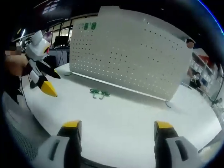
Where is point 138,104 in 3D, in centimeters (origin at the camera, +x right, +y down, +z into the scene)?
(12.4, 9.5, 32.8)

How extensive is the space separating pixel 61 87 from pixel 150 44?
483 millimetres

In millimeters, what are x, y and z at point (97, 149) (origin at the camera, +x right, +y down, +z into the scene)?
(-44, 173, 144)

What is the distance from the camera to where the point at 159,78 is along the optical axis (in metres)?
0.336

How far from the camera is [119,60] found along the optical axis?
360mm

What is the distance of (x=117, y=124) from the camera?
226 mm

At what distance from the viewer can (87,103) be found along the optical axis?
28.4 centimetres

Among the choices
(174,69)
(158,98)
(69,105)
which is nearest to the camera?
(69,105)

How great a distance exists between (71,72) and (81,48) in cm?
20.1

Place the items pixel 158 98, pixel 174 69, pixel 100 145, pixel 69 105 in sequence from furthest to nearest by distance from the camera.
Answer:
pixel 158 98 > pixel 174 69 > pixel 69 105 > pixel 100 145

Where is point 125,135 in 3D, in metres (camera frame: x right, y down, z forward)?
(0.041, 0.159, 0.193)

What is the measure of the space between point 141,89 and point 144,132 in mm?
242

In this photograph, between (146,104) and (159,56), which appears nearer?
(159,56)

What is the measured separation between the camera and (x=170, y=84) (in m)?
0.326

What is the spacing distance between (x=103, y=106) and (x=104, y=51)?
0.875ft

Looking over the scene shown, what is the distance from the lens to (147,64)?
32.7cm

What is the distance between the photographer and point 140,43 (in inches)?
11.44

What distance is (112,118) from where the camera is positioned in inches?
9.70

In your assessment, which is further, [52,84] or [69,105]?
[52,84]

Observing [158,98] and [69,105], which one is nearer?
[69,105]

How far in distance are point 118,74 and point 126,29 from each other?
238mm

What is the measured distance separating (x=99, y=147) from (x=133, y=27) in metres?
0.464

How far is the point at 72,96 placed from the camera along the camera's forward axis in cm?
30.3
